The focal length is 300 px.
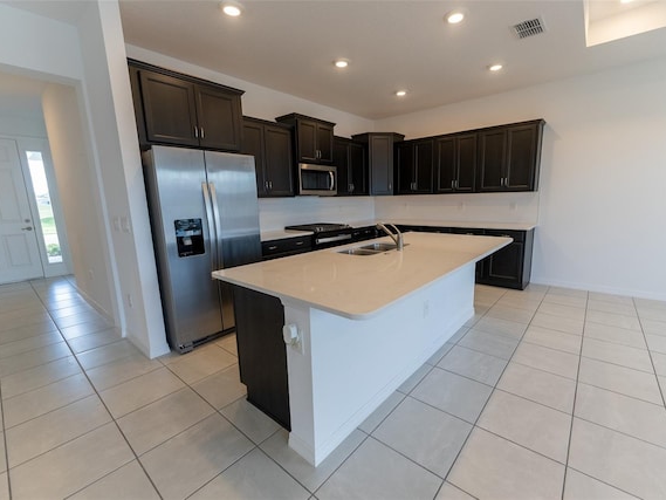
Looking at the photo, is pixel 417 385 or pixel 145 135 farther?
pixel 145 135

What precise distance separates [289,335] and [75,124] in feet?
10.5

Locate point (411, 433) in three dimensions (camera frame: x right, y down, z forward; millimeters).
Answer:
(438, 1017, 1641)

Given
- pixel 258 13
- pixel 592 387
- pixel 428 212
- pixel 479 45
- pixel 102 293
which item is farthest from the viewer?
pixel 428 212

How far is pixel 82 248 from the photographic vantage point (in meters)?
3.91

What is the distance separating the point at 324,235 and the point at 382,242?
4.35 feet

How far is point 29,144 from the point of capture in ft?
16.9

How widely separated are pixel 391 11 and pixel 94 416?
11.2 ft

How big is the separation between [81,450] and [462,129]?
5.24 meters

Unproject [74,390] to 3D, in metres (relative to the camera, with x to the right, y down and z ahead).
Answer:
(-1.80, 0.98, 2.21)

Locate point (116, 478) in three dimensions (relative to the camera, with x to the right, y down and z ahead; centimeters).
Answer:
(-102, 108, 148)

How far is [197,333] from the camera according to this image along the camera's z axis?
2.69 meters

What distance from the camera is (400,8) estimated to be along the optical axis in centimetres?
222

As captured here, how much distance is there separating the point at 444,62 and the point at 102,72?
3049mm

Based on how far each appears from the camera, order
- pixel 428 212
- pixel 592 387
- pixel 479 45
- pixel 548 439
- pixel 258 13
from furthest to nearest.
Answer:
pixel 428 212 → pixel 479 45 → pixel 258 13 → pixel 592 387 → pixel 548 439

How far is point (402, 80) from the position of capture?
3.59 meters

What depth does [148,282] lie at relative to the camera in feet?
8.28

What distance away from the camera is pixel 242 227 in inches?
115

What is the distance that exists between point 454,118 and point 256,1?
11.3 ft

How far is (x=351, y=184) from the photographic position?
4.79m

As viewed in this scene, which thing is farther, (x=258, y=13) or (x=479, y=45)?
(x=479, y=45)

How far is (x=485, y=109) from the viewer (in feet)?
14.0

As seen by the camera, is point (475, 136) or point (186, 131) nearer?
point (186, 131)
